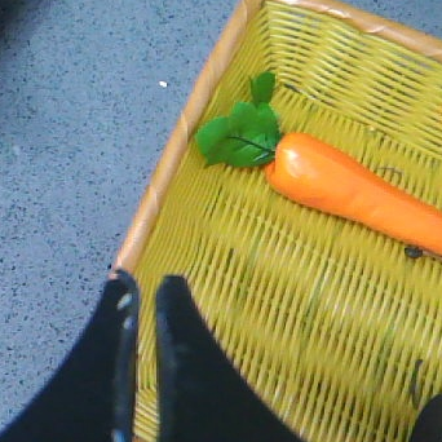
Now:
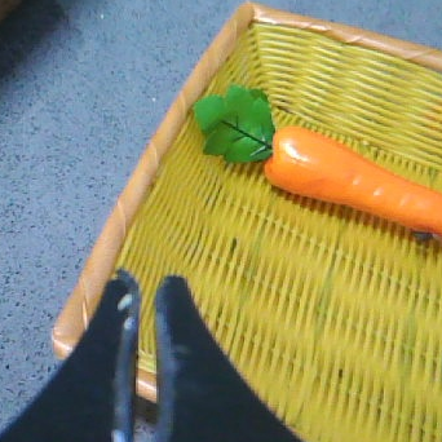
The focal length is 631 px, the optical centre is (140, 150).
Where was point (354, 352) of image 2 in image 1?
[334, 362]
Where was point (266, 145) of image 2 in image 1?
[269, 151]
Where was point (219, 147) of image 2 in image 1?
[220, 157]
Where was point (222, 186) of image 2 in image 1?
[223, 188]
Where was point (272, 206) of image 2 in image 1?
[270, 207]
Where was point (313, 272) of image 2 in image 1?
[304, 281]
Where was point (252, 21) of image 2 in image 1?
out of view
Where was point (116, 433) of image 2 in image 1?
on the gripper
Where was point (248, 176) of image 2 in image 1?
[249, 174]
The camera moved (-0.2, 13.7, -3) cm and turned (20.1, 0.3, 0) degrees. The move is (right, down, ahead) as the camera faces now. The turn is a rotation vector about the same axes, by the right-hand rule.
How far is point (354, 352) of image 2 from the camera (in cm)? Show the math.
In image 1: (334, 362)
Lens distortion: small
Corrected for the turn = (334, 362) rotated by (-20.1, -0.3, 0) degrees = (371, 654)
Disparity in y = 654 - 352 = 302 px
Pixels from centre = 654 - 150 = 504 px
Depth = (focal length * move down - pixels from centre * move ahead) / disparity = (631 * 13.7 - 504 * (-3)) / 302 = (8644.7 - (-1512)) / 302 = 10156.7 / 302 = 33.6 cm
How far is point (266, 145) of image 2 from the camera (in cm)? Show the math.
In image 1: (269, 151)
Lens distortion: small
Corrected for the turn = (269, 151) rotated by (-20.1, -0.3, 0) degrees = (274, 382)
Disparity in y = 382 - 145 = 237 px
Pixels from centre = 382 - 150 = 232 px
Depth = (focal length * move down - pixels from centre * move ahead) / disparity = (631 * 13.7 - 232 * (-3)) / 237 = (8644.7 - (-696)) / 237 = 9340.7 / 237 = 39.4 cm
